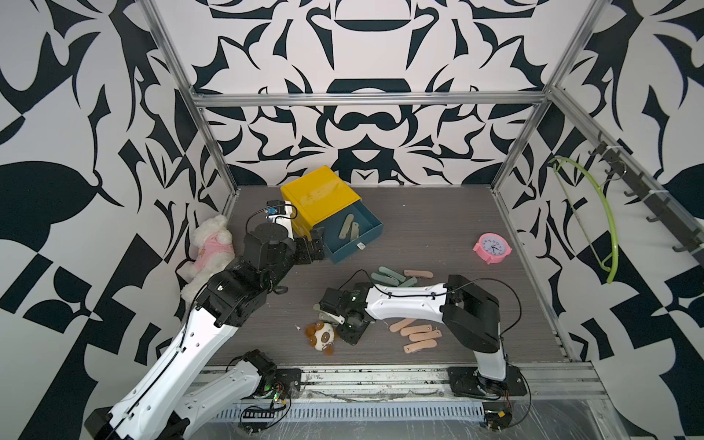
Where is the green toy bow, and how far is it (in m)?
(611, 278), 0.687 m
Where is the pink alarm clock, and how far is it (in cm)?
(491, 248), 100.6 cm
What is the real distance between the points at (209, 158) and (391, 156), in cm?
73.0
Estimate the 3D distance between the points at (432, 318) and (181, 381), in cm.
40.4
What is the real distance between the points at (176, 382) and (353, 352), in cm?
51.5
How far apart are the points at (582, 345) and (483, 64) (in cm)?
90.3
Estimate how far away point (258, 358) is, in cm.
67.2
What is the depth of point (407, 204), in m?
1.177
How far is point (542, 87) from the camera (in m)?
0.934
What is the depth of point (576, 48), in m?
0.812
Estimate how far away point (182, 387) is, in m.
0.409
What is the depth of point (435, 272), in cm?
99.1
